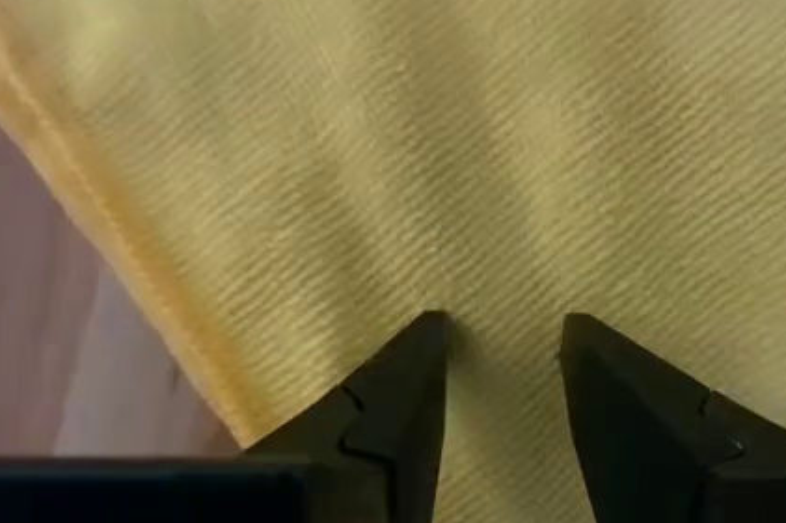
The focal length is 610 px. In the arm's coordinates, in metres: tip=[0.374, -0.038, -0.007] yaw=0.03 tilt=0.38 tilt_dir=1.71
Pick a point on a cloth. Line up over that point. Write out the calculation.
Cloth: at (503, 110)
Spot straight below the gripper: (516, 343)
Gap right in the image: about -0.002 m
Gap up in the image: about 0.043 m
Image right, in the arm's axes = (cos(yaw), sin(yaw)) = (cos(0.03), sin(0.03)) = (1.000, 0.030)
Image up, in the arm's axes = (-sin(yaw), cos(yaw)) = (-0.030, 1.000)
Move = gap right * image right + gap up * image up = -0.002 * (1.000, 0.030) + 0.043 * (-0.030, 1.000) = (-0.003, 0.043) m
Target = tip + move = (0.374, -0.038) + (-0.003, 0.043) = (0.371, 0.005) m
Length of the move = sqrt((-0.003)^2 + 0.043^2) = 0.043 m
Lined up already (within 0.02 m)? 0.043 >= 0.02, so no
